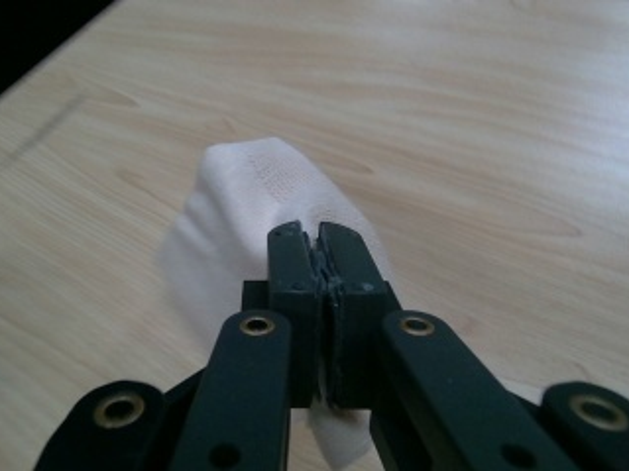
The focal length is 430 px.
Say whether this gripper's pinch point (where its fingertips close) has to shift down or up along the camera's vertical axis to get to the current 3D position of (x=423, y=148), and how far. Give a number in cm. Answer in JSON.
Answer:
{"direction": "up", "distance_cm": 5.3}

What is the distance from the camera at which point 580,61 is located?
0.254 m

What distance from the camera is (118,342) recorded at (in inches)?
7.58

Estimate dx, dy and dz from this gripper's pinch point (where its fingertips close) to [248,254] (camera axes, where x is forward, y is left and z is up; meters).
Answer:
(0.021, 0.019, 0.001)

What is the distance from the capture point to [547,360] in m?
0.168

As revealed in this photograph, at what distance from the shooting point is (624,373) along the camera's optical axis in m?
0.163

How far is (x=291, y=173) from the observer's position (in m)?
0.154

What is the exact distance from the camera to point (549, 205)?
20.5 cm

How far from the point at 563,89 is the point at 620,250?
0.336ft

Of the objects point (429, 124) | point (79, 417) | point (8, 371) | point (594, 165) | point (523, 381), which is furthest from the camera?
point (429, 124)

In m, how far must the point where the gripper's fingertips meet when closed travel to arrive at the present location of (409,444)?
0.055

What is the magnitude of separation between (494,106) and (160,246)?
197 mm

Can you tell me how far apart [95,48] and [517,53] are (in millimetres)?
317

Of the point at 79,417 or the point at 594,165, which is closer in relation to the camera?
the point at 79,417

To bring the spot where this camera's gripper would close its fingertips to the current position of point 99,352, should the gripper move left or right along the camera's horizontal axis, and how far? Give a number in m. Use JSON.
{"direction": "left", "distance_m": 0.099}

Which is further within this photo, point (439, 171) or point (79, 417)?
point (439, 171)

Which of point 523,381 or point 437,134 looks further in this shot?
point 437,134

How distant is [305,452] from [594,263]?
0.140 m

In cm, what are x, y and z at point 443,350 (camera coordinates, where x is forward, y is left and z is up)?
(6.8, -2.0, -1.8)

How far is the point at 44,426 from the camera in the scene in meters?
0.175

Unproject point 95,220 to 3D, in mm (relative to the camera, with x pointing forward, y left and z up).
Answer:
(236, 127, 9)

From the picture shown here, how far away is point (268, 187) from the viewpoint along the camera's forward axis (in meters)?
0.147

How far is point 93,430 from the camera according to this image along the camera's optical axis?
0.050 metres

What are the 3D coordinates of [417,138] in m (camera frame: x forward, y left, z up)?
(0.238, -0.055, 0.053)

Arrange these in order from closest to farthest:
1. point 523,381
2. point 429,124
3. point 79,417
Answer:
point 79,417 → point 523,381 → point 429,124

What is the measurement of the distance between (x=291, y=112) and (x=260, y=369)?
0.223 m

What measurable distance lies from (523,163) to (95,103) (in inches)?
11.08
